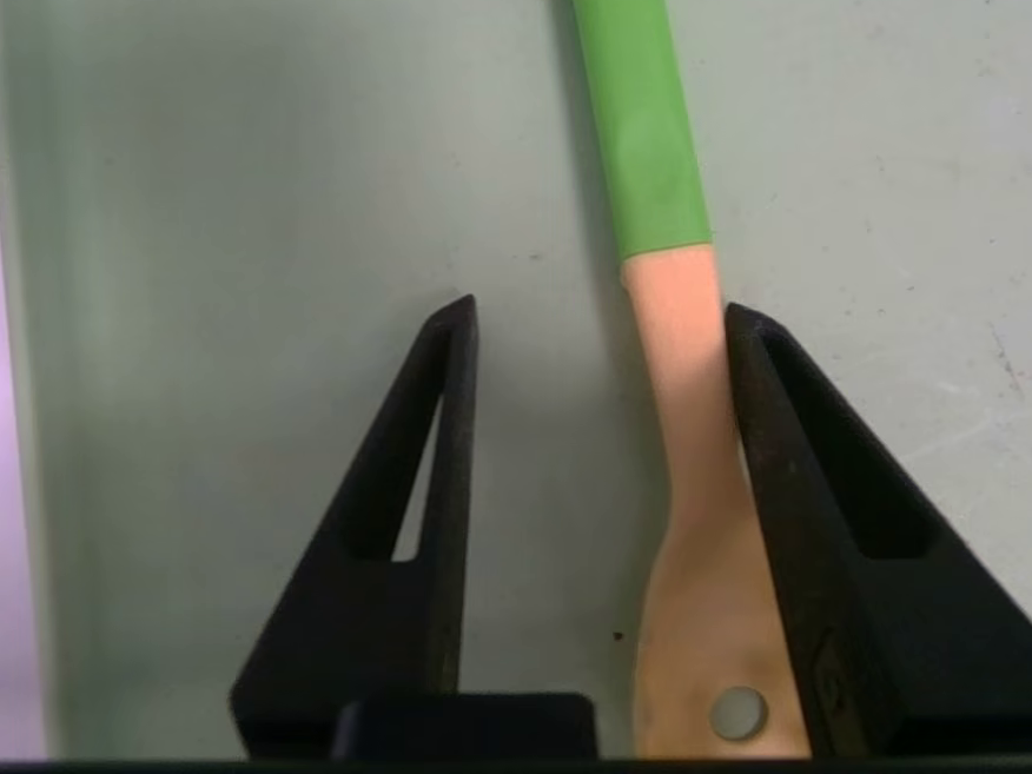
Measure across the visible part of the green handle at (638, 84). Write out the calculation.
Actual size ≈ 1.3 cm
Opposite edges: (589, 94), (680, 76)
Size in pixels = √((680 - 589)² + (94 - 76)²) = 93 px
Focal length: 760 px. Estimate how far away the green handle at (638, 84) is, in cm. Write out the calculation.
Distance from the camera = focal length × actual size / size in pixels = 760 × 1.3 / 93 = 10.6 cm
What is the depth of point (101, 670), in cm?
11.8
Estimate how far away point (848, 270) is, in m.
0.113
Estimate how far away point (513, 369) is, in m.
0.115
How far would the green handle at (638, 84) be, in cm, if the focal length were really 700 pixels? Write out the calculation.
Distance from the camera = focal length × actual size / size in pixels = 700 × 1.3 / 93 = 9.8 cm
